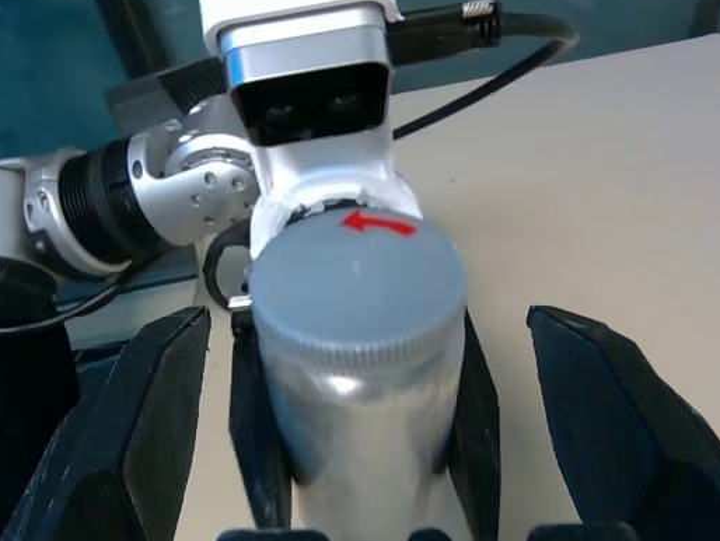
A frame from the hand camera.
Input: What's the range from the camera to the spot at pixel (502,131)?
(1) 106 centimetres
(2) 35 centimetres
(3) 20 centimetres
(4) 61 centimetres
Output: (4) 61 centimetres
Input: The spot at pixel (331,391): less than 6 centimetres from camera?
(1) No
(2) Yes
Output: (1) No
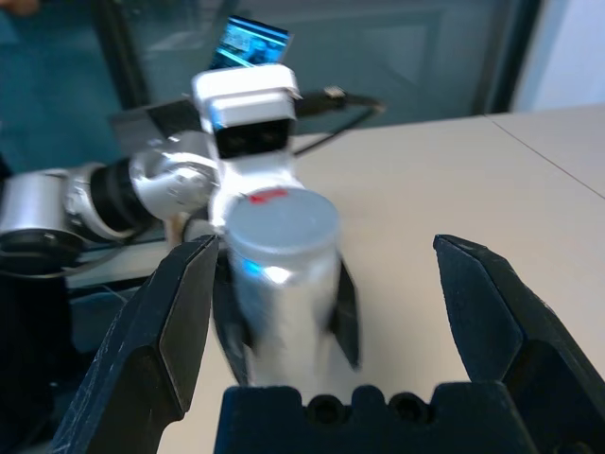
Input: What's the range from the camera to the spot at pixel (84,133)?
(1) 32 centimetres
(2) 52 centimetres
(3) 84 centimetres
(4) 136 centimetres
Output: (4) 136 centimetres
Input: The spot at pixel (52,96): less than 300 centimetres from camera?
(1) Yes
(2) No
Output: (1) Yes
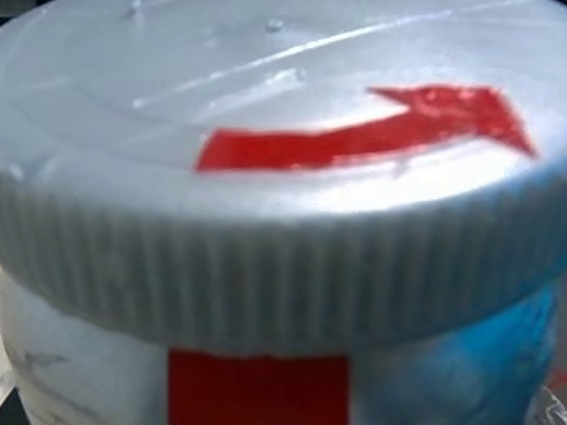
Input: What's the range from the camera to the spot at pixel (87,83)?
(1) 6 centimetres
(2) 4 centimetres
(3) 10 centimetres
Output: (1) 6 centimetres
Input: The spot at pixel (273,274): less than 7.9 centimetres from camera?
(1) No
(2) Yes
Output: (2) Yes
